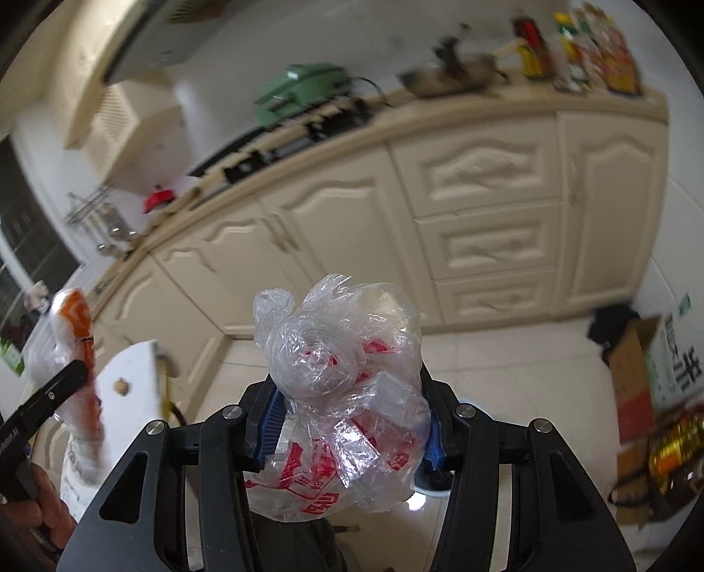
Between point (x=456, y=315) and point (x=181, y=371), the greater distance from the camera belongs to point (x=181, y=371).
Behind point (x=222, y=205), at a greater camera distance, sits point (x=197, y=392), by 0.441 meters.
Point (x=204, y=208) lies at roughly 0.768 meters from the camera.
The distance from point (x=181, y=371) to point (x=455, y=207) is 1.353 meters.
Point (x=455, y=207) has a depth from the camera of 0.589 meters.
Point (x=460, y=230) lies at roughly 0.630 meters from the camera.
